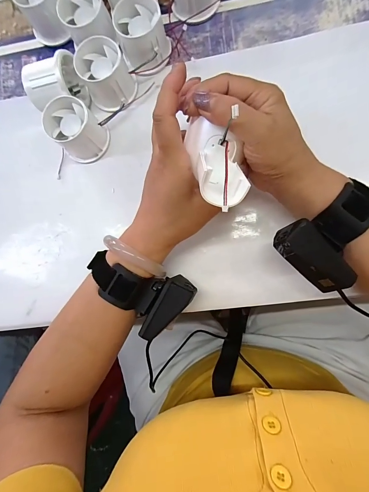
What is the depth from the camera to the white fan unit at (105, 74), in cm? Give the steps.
Edges: (90, 37), (126, 105)
Actual size across the line of sight ≈ 8.7 cm
Size in pixels = √((126 - 90)² + (105 - 37)²) = 77 px
Focal length ≈ 270 px
Distance = focal length × actual size / size in pixels = 270 × 8.7 / 77 = 30.5 cm
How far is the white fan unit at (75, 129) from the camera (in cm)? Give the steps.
Edges: (49, 102), (102, 156)
Actual size across the line of sight ≈ 8.6 cm
Size in pixels = √((102 - 49)² + (156 - 102)²) = 76 px
Distance = focal length × actual size / size in pixels = 270 × 8.6 / 76 = 30.6 cm
